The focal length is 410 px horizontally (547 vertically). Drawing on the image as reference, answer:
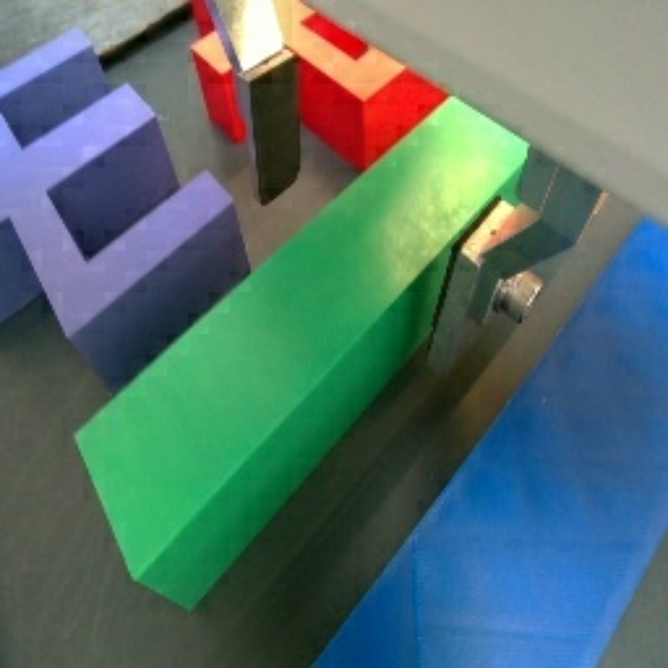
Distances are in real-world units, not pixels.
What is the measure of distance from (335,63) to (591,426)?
0.512 ft

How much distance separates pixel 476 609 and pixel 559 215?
0.219 feet

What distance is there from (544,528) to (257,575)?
0.264 ft

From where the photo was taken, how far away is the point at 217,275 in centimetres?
16.4

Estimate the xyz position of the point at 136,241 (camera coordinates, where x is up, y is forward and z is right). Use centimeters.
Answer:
(2.6, 14.7, -6.9)

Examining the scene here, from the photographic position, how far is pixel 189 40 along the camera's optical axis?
26.9 centimetres

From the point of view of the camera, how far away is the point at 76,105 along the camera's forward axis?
0.224 m

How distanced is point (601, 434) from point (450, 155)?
0.085m

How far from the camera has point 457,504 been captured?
0.093m

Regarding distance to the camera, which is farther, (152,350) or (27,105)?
(27,105)

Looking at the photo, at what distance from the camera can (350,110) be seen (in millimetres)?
185

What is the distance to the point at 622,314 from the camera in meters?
0.112

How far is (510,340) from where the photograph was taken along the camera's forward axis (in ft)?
0.503

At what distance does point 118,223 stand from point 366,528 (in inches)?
6.08

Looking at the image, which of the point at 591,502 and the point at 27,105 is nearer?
the point at 591,502

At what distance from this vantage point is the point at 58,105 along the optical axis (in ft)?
0.715

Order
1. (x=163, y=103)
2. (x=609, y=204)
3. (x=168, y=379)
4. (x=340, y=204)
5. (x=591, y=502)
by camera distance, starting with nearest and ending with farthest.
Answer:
(x=591, y=502) → (x=168, y=379) → (x=340, y=204) → (x=609, y=204) → (x=163, y=103)

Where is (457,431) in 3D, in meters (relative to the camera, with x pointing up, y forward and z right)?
(-0.024, 0.139, 0.045)

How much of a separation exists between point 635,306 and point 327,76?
0.141 metres

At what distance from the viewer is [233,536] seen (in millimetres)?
117

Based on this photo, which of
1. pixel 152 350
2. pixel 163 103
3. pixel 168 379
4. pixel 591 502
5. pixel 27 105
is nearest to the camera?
pixel 591 502

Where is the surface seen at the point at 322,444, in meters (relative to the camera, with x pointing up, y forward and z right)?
(-0.026, 0.132, -0.001)

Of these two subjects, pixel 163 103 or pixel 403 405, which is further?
pixel 163 103
